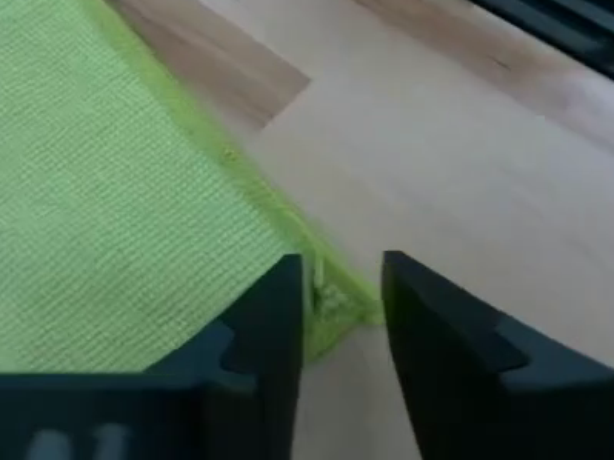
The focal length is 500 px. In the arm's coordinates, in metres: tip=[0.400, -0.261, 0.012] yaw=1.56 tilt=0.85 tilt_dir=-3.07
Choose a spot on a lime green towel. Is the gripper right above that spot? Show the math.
Lime green towel: pixel (40, 219)
Where the gripper would land: (340, 288)
Gap right in the picture: about -0.077 m
Gap up in the picture: about 0.019 m
Picture right, in the arm's axes = (cos(yaw), sin(yaw)) = (cos(1.56), sin(1.56)) = (0.011, 1.000)
Picture up, in the arm's axes = (-sin(yaw), cos(yaw)) = (-1.000, 0.011)
Move = gap right * picture right + gap up * picture up = -0.077 * (0.011, 1.000) + 0.019 * (-1.000, 0.011) = (-0.020, -0.077) m
New position = tip + move = (0.400, -0.261) + (-0.020, -0.077) = (0.380, -0.338) m
Distance to move = sqrt((-0.020)^2 + (-0.077)^2) = 0.080 m
Lined up (within 0.02 m)? 0.080 >= 0.02, so no
